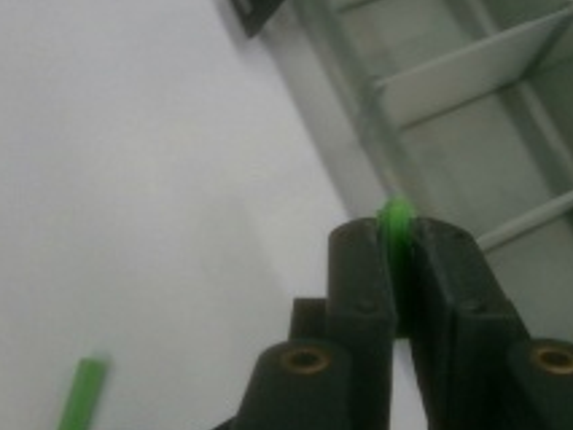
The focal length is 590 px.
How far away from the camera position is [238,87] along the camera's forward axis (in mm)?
198

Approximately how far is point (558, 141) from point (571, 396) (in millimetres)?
151

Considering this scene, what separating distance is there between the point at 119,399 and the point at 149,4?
13.0 centimetres

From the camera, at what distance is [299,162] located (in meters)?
0.191

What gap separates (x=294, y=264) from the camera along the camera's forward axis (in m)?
0.182

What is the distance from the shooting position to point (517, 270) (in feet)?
0.589

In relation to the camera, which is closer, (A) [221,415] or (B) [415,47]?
(A) [221,415]

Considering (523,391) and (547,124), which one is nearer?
(523,391)

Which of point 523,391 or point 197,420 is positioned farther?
point 197,420

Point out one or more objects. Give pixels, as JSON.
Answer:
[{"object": "small green peg", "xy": [394, 219]}]

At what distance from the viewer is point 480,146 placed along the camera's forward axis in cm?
19.0

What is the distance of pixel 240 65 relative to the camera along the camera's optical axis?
20.0 centimetres

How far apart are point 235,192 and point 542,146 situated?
0.103 metres

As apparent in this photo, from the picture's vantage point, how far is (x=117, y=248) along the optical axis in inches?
7.27

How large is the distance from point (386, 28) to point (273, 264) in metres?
0.091

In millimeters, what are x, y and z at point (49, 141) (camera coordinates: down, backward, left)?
(-23, -194, 75)

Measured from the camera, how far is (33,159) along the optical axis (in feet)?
0.631

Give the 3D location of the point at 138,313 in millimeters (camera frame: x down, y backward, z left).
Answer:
(30, -180, 44)
